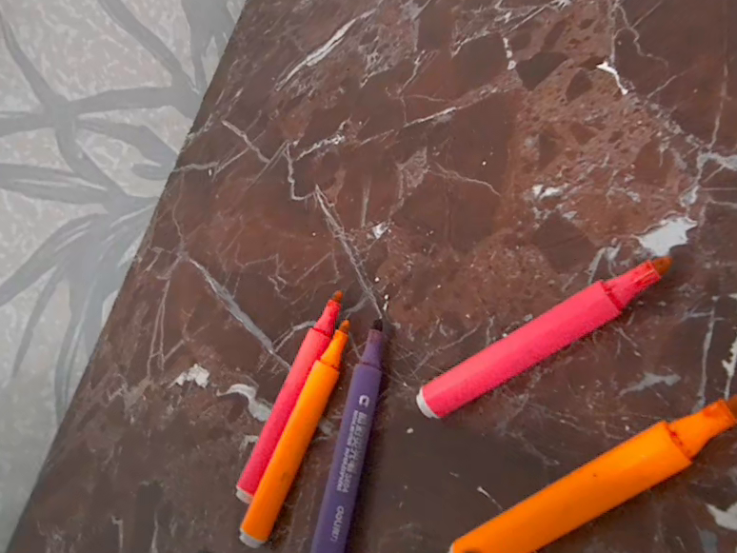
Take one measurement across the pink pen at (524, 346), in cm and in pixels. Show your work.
Real span ≈ 12.1 cm
Edges: (420, 409), (669, 261)
Span in pixels = √((669 - 420)² + (409 - 261)²) = 290 px
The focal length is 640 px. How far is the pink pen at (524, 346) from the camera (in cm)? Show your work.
Distance from the camera = focal length × real span / span in pixels = 640 × 12.1 / 290 = 26.7 cm
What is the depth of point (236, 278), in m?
0.501
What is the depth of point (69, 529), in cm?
51.8
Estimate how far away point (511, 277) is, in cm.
30.8
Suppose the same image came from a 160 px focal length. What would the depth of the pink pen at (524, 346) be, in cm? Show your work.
Distance from the camera = focal length × real span / span in pixels = 160 × 12.1 / 290 = 6.7 cm
